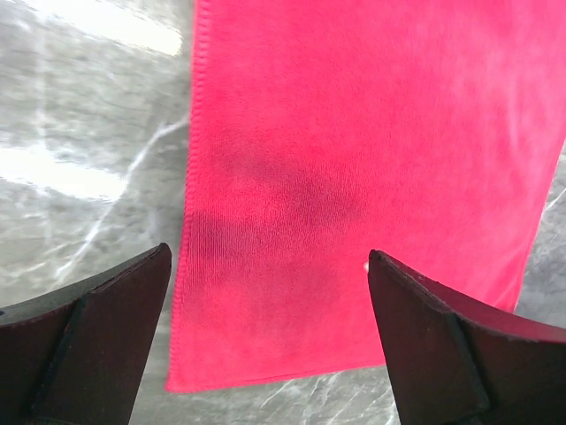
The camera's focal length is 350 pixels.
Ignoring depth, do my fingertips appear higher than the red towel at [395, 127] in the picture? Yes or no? No.
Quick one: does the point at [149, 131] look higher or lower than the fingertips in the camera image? Higher.
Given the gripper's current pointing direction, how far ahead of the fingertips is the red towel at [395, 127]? 10.7 centimeters.
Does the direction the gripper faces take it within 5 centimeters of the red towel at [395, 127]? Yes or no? No.
